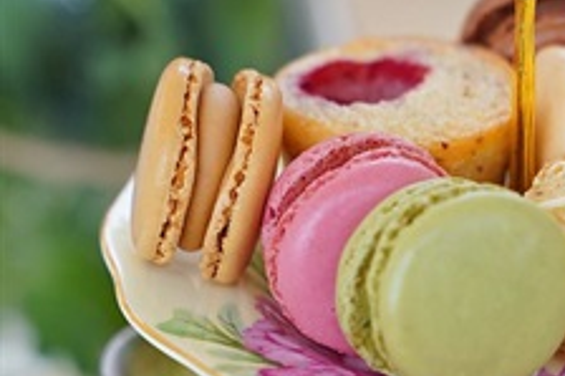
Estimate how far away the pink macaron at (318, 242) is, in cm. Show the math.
Edges: (404, 143), (303, 336)
Physical span ≈ 4.4 cm
Span in pixels = √((404 − 303)² + (336 − 143)²) = 218 px
Focal length ≈ 3230 px
Distance from the camera = focal length × physical span / span in pixels = 3230 × 4.4 / 218 = 65.2 cm
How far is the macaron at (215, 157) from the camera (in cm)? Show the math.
Edges: (258, 71), (206, 279)
Physical span ≈ 4.4 cm
Span in pixels = √((258 − 206)² + (279 − 71)²) = 214 px
Distance from the camera = focal length × physical span / span in pixels = 3230 × 4.4 / 214 = 66.4 cm
